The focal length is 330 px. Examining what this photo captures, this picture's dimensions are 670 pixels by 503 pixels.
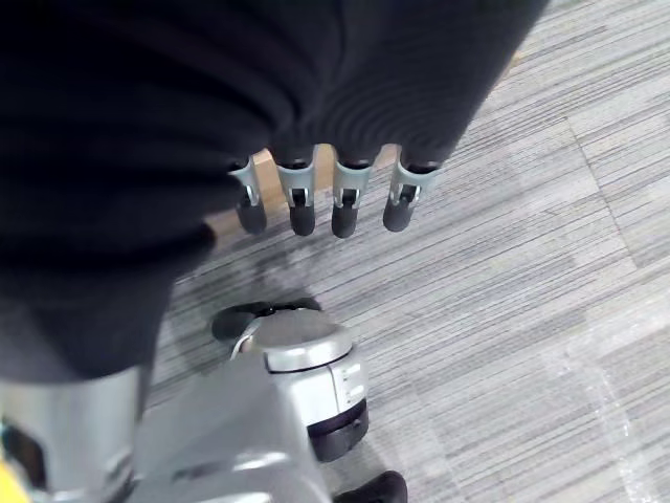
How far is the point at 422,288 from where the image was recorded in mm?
566

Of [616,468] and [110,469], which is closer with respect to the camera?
[110,469]

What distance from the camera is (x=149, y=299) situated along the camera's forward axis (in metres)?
0.068

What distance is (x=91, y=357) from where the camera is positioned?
0.213 ft

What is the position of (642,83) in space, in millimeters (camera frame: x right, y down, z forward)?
(549, -310, 550)

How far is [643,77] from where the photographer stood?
21.65 inches

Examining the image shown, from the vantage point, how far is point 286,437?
21.7 centimetres

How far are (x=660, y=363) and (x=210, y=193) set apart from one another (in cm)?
80.0

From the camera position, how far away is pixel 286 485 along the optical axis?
186mm

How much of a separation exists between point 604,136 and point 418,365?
1.622 ft

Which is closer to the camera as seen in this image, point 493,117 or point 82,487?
point 82,487

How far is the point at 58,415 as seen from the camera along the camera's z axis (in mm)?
69

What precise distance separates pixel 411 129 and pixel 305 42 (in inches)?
1.72

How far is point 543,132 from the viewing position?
55.8cm

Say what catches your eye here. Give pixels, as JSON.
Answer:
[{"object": "grey floor", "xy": [543, 274]}]

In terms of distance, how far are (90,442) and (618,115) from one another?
0.789 meters

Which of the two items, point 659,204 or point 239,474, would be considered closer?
point 239,474

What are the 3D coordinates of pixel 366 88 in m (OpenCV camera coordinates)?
(0.011, -0.042, 0.078)
